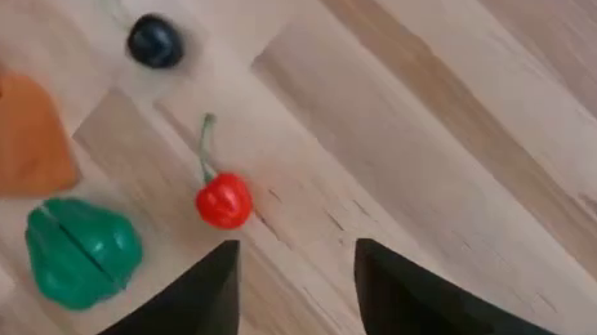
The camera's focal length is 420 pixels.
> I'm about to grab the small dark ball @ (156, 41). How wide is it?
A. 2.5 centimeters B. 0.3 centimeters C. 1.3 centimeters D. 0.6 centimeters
A
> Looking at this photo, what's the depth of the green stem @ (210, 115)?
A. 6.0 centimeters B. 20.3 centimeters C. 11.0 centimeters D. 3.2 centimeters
B
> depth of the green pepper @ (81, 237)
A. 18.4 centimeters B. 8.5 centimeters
A
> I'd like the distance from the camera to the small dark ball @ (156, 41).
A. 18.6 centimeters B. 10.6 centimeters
A
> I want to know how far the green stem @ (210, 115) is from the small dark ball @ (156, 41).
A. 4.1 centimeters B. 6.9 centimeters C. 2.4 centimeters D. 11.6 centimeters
A
